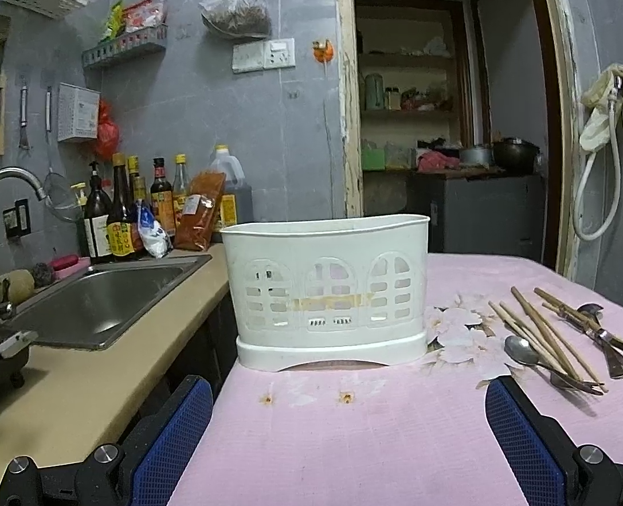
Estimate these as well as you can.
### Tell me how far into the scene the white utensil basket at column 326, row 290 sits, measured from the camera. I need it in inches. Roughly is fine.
11 in

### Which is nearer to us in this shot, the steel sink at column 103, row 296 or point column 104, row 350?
point column 104, row 350

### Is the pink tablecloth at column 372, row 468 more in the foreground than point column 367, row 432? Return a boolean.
true

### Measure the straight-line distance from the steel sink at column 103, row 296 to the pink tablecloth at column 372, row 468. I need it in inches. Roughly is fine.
30 in

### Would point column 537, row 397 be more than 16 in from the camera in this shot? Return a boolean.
false

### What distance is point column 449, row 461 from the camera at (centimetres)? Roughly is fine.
18 cm

